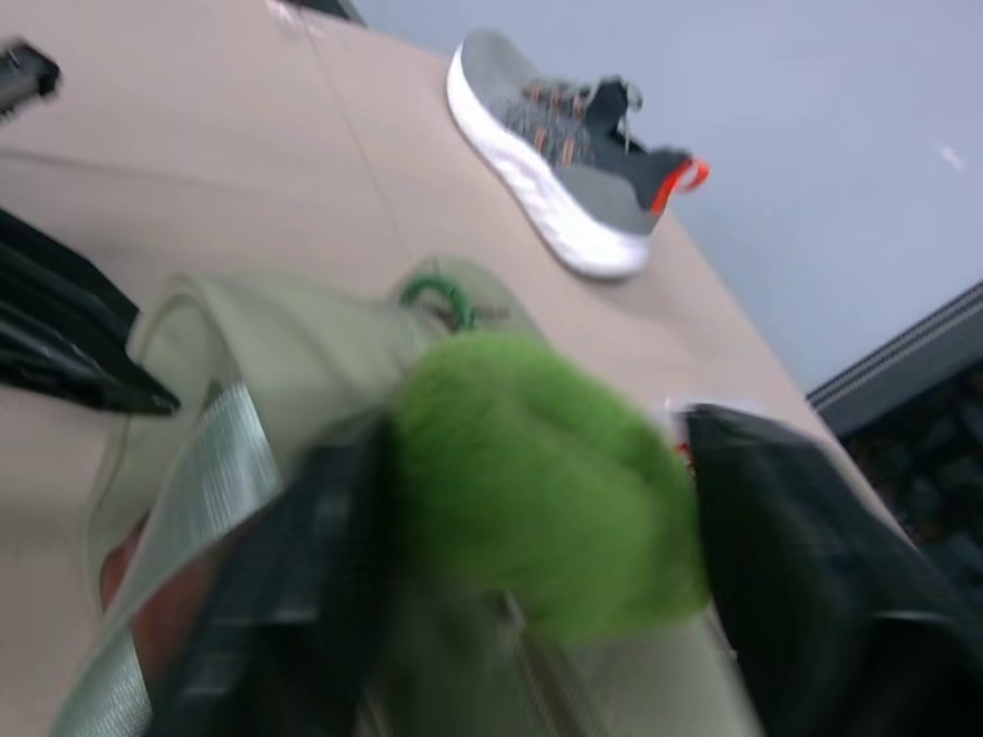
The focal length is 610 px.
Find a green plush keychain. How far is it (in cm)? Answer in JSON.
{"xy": [536, 476], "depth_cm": 8.2}
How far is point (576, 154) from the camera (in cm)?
43.6
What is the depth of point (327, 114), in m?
0.417
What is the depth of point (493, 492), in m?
0.083
